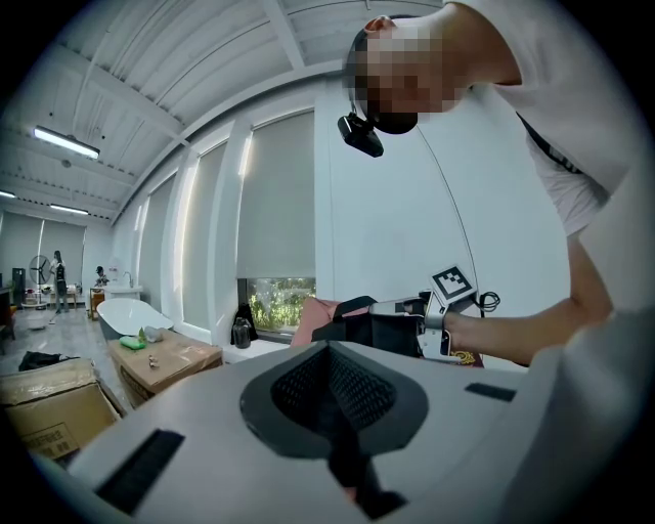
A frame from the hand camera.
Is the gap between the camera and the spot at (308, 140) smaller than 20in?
nope
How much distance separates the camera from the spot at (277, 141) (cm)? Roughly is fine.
Maybe 124cm.
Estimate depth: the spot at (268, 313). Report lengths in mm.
Looks like 1312mm.
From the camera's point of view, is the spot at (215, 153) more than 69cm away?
yep
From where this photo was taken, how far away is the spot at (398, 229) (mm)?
The camera is 761mm from the spot at (398, 229).
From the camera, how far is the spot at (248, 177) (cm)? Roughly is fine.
Somewhere near 128cm.
